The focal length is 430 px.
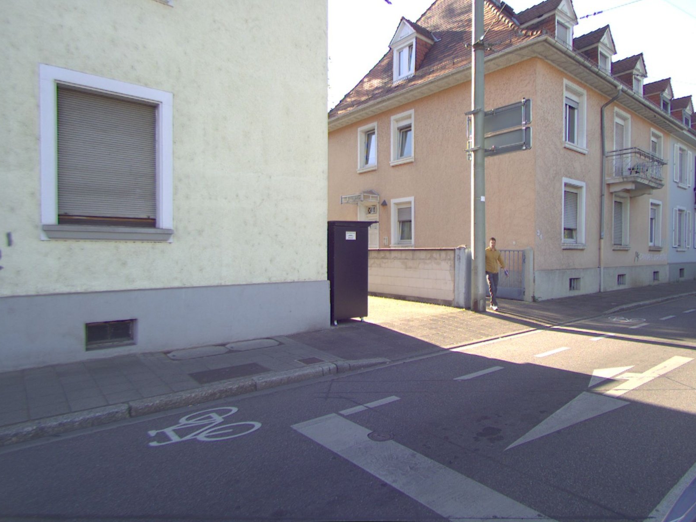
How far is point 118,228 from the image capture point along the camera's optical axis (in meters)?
5.91

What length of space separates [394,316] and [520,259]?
595 cm

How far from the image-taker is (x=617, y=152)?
1635 centimetres

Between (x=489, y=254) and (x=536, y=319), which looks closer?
(x=536, y=319)

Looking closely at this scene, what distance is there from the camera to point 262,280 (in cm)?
735

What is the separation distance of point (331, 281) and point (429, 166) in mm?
9230

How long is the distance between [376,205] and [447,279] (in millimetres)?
8481

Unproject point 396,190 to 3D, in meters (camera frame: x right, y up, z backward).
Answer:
(2.01, 2.76, -17.47)

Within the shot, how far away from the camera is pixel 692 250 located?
22.6 m

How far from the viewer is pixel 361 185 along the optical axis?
1928 centimetres

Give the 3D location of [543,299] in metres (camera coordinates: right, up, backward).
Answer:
(5.87, -1.11, -12.64)

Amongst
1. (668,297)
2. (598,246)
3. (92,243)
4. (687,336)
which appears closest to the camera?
(92,243)

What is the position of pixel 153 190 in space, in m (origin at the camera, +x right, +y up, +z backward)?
(-2.83, 0.99, -6.43)

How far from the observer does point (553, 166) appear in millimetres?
13253

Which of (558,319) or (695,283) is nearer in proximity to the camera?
(558,319)

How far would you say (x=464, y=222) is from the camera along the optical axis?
1486 centimetres

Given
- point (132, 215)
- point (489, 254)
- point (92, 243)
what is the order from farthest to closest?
point (489, 254) > point (132, 215) > point (92, 243)

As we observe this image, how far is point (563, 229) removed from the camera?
13.7m

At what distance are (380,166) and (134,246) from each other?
13.4 meters

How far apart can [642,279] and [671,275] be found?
394 cm

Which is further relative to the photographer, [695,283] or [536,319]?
[695,283]

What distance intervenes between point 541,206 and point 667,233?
474 inches

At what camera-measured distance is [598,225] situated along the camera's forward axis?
15.4 m
